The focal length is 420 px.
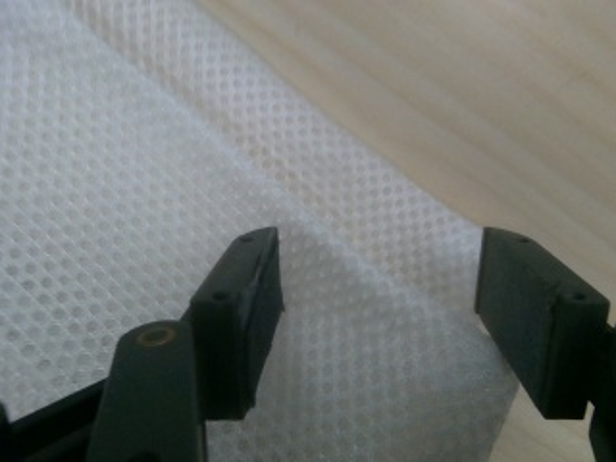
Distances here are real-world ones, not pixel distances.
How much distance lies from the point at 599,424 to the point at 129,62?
156 millimetres

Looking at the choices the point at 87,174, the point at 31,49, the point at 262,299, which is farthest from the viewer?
the point at 31,49

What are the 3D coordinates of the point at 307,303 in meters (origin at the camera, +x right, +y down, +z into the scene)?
(0.000, 0.018, 0.102)

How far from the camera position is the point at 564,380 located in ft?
0.22

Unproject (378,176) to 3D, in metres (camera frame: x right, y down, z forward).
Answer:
(0.024, -0.018, 0.139)

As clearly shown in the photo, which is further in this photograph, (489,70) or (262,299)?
(489,70)

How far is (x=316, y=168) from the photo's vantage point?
0.14 metres

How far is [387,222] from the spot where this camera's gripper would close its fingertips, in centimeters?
2.8

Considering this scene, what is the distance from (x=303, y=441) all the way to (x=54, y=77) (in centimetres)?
12.4

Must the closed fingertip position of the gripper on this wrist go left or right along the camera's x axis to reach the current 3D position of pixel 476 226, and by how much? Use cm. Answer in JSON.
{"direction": "right", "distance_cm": 3.9}

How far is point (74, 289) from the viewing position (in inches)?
3.79

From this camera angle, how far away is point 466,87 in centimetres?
14.5

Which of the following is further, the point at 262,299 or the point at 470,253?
the point at 470,253

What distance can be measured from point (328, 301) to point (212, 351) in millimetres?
37

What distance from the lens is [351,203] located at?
138 millimetres

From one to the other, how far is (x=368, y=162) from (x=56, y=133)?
8.7 cm

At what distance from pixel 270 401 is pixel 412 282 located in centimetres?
4.4

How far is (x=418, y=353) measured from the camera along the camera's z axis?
9.6 centimetres

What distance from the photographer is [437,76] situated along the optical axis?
0.14 m

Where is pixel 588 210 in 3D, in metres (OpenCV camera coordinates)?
(0.100, -0.007, 0.141)

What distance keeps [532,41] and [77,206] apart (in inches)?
6.25

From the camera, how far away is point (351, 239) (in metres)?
0.11

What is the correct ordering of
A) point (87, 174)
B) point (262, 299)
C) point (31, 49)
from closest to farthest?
point (262, 299) < point (87, 174) < point (31, 49)

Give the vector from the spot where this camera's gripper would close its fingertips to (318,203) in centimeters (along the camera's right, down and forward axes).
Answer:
(-1.4, -1.6, 2.6)

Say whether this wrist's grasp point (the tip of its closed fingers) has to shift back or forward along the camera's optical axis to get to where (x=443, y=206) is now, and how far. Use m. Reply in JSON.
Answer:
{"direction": "forward", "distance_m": 0.026}

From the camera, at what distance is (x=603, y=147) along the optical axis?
14.5cm

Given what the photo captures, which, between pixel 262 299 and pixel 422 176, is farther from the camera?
pixel 422 176
